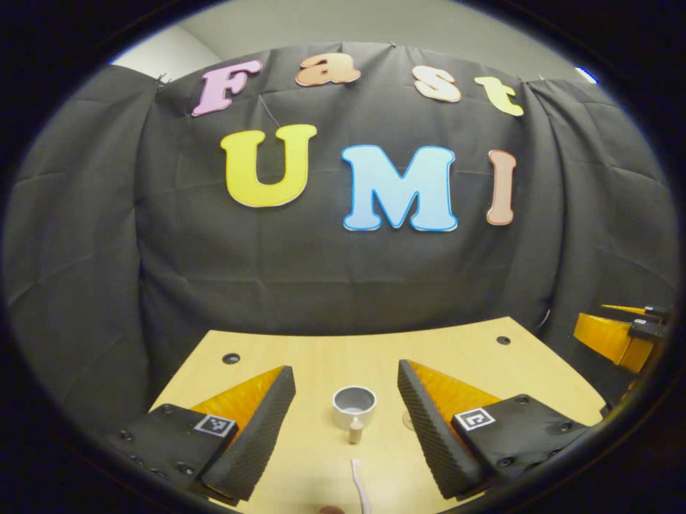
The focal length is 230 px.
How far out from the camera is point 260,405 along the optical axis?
8.3cm

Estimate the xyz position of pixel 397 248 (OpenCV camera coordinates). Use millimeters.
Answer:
(190, -35, 771)

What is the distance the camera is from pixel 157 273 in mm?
728

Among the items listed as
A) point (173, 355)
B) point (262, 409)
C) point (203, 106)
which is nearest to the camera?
point (262, 409)

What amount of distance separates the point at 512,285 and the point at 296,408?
1.007 m

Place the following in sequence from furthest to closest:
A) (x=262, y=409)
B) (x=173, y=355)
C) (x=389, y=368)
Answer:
(x=173, y=355), (x=389, y=368), (x=262, y=409)

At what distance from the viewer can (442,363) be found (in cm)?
57.4

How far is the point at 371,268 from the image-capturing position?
77.6 cm

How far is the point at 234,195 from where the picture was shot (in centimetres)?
72.0

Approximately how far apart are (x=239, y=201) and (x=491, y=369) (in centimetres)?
104.3

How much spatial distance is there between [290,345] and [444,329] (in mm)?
562

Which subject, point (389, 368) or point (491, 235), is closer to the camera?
point (389, 368)

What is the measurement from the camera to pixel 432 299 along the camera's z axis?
2.629 ft

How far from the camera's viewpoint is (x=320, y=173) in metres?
0.732

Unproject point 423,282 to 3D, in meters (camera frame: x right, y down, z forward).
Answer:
(0.296, 0.105, 0.792)

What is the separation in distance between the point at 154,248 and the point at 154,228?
3.95 inches

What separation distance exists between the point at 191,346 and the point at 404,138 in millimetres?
1318

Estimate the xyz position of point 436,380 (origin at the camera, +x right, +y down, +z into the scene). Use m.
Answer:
(0.054, 0.080, 0.103)

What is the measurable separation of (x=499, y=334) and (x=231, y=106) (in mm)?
1514

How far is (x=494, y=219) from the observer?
74.2 cm

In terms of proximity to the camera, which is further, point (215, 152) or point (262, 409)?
point (215, 152)

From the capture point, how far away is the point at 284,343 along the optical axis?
2.249 ft
